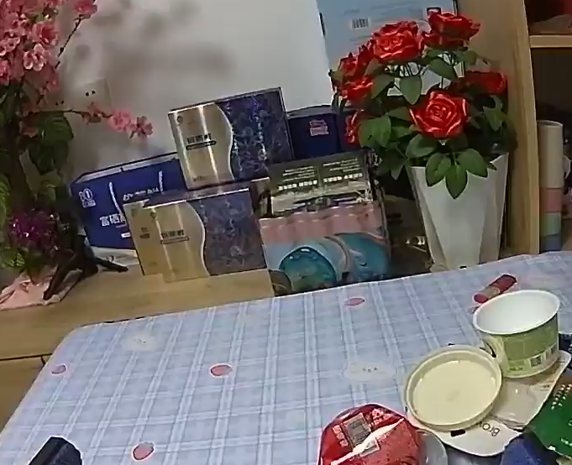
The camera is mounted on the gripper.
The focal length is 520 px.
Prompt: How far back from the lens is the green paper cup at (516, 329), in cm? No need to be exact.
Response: about 42 cm

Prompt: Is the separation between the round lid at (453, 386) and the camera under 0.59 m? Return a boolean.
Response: true

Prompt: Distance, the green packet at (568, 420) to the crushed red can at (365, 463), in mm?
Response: about 183 mm

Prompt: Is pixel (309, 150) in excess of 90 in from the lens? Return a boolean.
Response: false

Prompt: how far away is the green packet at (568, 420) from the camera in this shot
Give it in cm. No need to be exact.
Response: about 38 cm

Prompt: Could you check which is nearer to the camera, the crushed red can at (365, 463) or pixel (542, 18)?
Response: the crushed red can at (365, 463)

